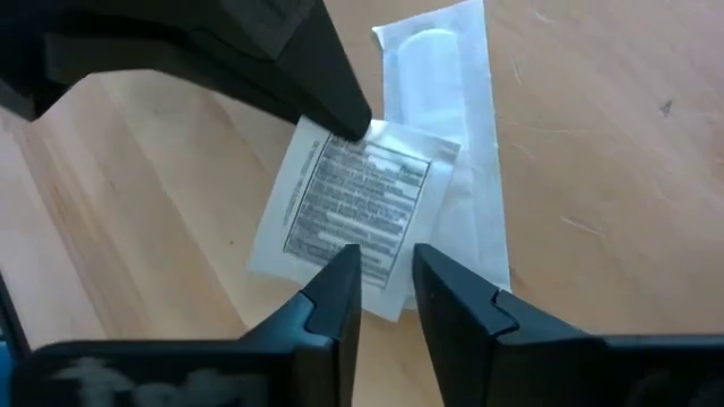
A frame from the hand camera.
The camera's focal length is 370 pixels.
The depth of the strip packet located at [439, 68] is 109 mm.
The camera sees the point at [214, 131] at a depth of 148 mm.
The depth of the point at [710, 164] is 83 mm.
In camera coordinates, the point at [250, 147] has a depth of 140 mm.
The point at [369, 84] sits 119 mm from the camera.
